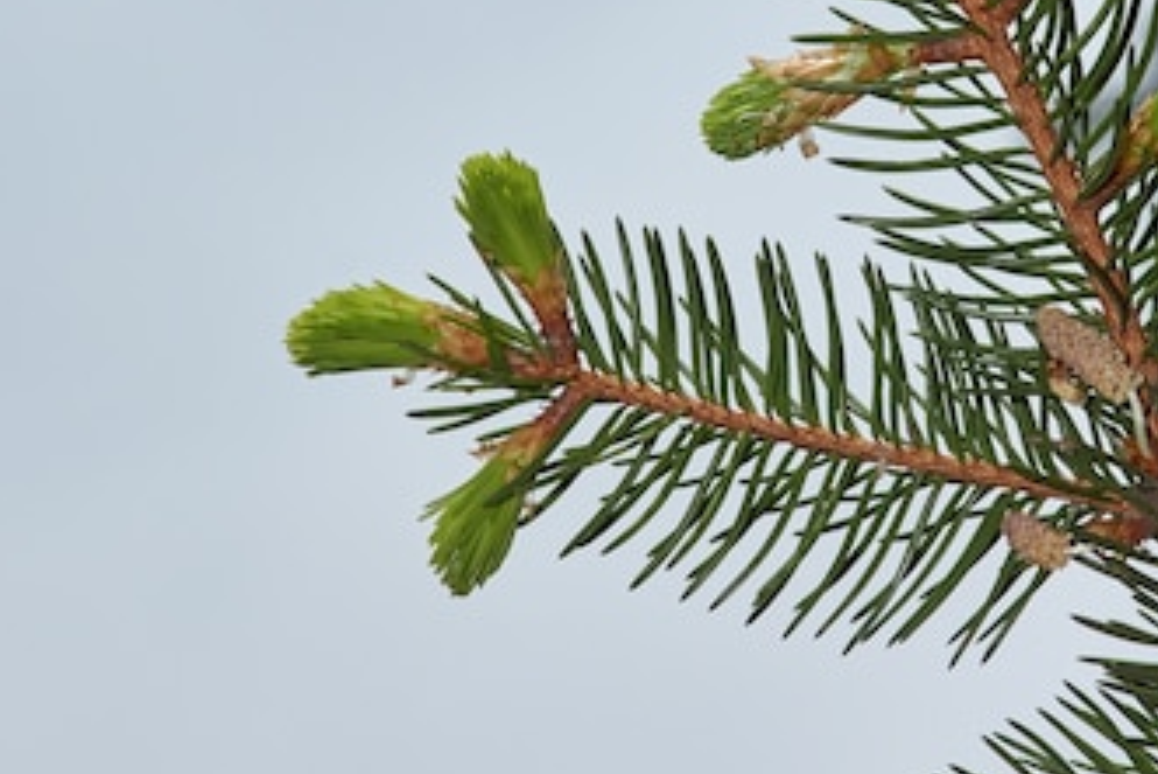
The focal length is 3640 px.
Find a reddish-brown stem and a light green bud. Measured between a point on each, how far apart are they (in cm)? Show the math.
Reddish-brown stem: pixel (827, 443), depth ≈ 49.5 cm
Light green bud: pixel (383, 334), depth ≈ 47.1 cm
Offset across the image ≈ 5.8 cm
Depth offset = 49.5 - 47.1 = 2.4 cm
Total distance = sqrt(offset across the image^2 + depth offset^2) = sqrt(5.8^2 + 2.4^2) = 6.3 cm
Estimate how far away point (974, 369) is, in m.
0.505
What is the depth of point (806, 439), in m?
0.494
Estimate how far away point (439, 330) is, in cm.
47.6
